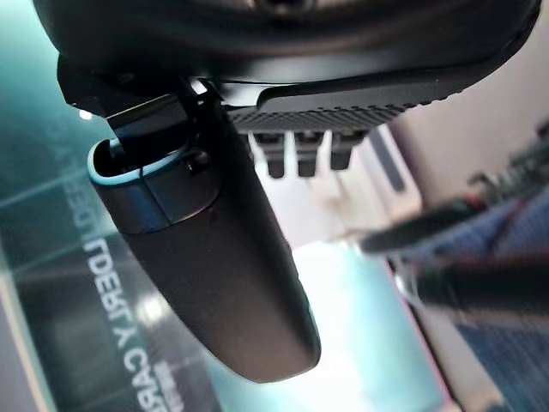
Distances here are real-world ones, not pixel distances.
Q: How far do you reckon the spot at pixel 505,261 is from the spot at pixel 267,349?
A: Around 0.145 m.
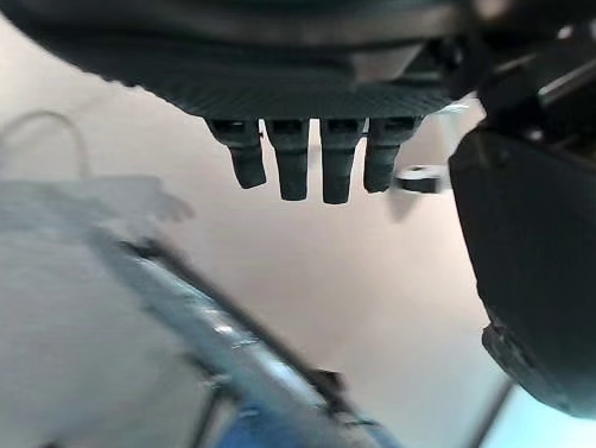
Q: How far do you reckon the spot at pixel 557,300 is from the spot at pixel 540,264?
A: Around 0.007 m.
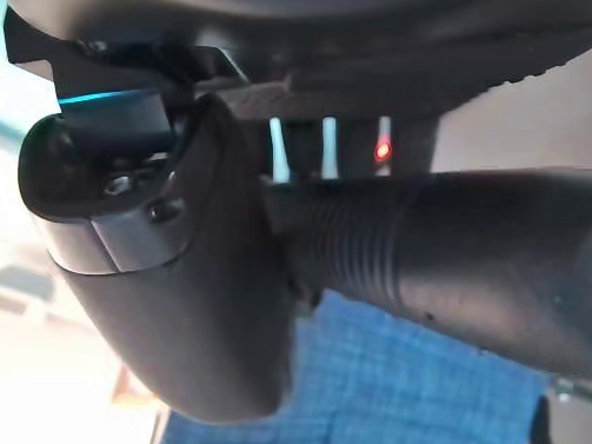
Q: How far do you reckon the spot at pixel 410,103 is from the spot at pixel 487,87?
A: Around 0.013 m.
